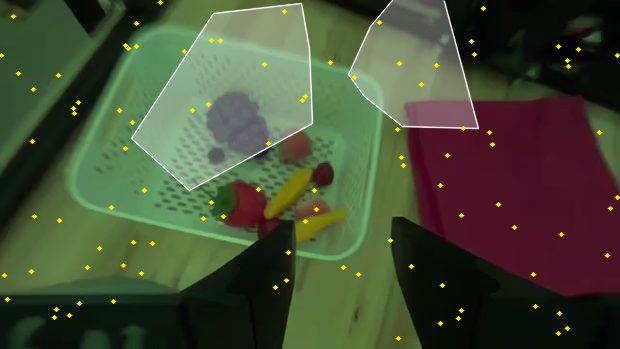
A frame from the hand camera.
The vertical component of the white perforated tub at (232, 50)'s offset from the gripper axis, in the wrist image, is 0.065 m up.
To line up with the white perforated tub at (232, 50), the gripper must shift left.
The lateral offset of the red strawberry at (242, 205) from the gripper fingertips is 0.068 m left.
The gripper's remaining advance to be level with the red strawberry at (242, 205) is 0.135 m.
